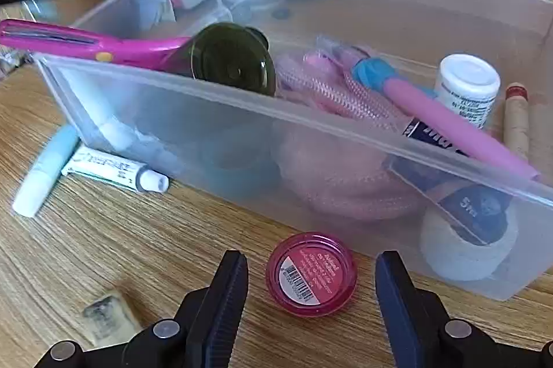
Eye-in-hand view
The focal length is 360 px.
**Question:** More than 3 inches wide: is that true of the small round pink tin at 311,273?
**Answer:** nope

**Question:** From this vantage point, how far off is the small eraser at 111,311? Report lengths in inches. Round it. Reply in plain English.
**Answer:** The depth is 5 inches.

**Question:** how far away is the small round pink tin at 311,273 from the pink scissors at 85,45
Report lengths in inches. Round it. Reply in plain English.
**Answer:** Around 6 inches.

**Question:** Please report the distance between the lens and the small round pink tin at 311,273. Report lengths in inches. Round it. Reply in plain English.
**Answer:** Close to 5 inches.

